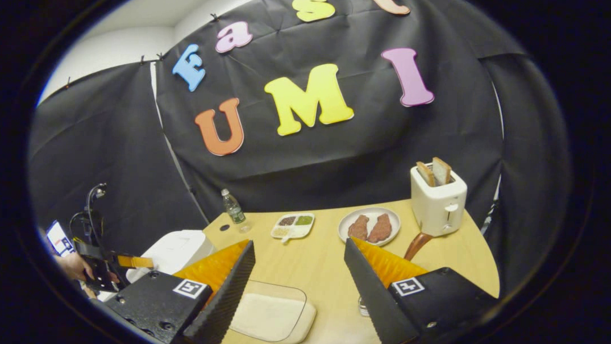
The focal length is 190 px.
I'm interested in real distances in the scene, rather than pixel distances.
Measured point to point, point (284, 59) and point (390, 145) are 0.65 metres apart.
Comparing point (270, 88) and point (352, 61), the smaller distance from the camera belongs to point (352, 61).
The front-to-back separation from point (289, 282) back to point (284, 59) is 0.29 metres.
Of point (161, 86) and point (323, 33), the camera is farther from point (161, 86).
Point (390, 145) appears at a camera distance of 0.71 metres.
